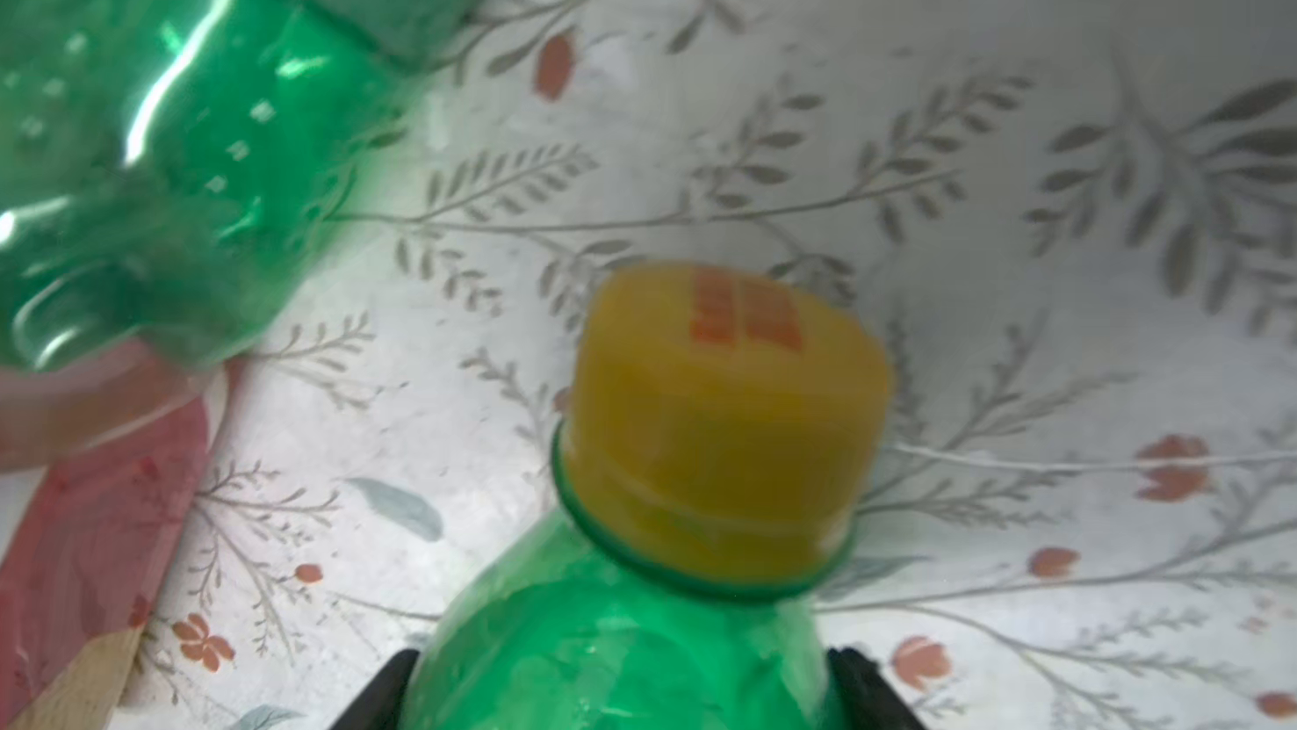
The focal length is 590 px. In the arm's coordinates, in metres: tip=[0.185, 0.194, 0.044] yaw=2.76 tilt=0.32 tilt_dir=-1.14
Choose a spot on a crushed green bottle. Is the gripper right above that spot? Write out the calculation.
Crushed green bottle: at (183, 22)
Going straight down, the gripper lands at: (662, 552)
Gap right in the image ≈ -0.051 m
Gap up in the image ≈ 0.089 m
Image right, in the arm's axes = (cos(yaw), sin(yaw)) = (cos(2.76), sin(2.76)) = (-0.928, 0.372)
Image up, in the arm's axes = (-sin(yaw), cos(yaw)) = (-0.372, -0.928)
Move = gap right * image right + gap up * image up = -0.051 * (-0.928, 0.372) + 0.089 * (-0.372, -0.928) = (0.014, -0.102) m
New position = tip + move = (0.185, 0.194) + (0.014, -0.102) = (0.199, 0.092) m
Distance to move = sqrt(0.014^2 + (-0.102)^2) = 0.103 m
Lined up (within 0.02 m)? 0.103 >= 0.02, so no
